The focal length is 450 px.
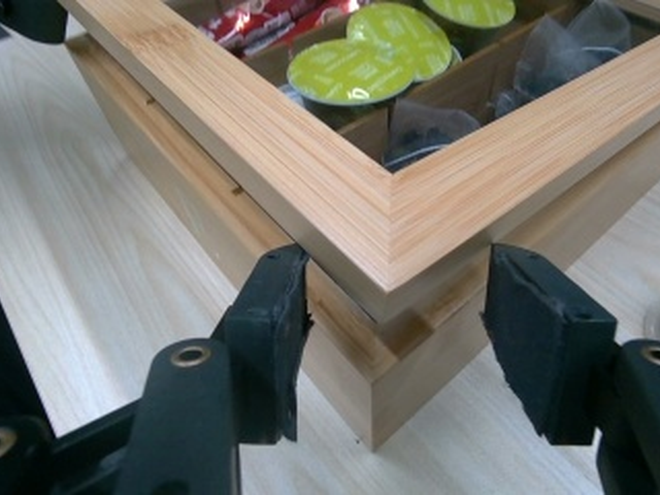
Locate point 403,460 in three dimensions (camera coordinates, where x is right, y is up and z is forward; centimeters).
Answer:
(2.8, -8.1, 16.8)

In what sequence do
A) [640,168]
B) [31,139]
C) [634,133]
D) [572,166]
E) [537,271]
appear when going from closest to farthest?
1. [537,271]
2. [572,166]
3. [634,133]
4. [640,168]
5. [31,139]

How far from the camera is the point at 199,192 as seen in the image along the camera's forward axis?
0.15 metres

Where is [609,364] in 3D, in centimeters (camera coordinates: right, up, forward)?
(4.3, -1.8, 6.7)

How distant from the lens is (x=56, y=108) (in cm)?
32.3

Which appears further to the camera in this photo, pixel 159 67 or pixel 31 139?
pixel 31 139

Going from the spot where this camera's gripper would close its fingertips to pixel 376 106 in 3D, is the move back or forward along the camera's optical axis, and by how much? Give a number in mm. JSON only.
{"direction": "forward", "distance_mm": 60}

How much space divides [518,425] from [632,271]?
0.331ft

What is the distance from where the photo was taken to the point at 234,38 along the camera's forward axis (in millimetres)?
218

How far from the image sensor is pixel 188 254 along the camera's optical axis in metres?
0.24

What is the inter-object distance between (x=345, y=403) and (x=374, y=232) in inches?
3.42

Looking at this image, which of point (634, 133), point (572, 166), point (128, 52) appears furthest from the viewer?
point (128, 52)

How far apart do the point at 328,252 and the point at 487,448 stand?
12.3 centimetres

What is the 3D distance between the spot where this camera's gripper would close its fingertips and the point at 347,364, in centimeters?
2.6

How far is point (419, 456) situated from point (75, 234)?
0.685ft

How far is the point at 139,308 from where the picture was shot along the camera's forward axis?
21.8 cm

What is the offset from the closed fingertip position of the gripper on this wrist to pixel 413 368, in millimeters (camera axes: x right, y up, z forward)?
(6, -25, 4)

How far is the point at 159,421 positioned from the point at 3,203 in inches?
10.89

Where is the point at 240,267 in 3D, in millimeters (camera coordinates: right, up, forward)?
(-34, -7, 173)

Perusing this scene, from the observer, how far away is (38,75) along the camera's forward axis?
1.150ft

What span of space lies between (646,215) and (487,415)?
0.478 feet

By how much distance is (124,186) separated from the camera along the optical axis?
0.27m

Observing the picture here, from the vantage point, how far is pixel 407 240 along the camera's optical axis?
0.290 ft

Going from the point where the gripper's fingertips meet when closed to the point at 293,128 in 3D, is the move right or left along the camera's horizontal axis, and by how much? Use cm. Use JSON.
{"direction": "left", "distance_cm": 2.5}

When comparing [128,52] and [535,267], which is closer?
[535,267]

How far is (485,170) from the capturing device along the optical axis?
10.3cm

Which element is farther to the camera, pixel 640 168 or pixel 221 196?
pixel 640 168
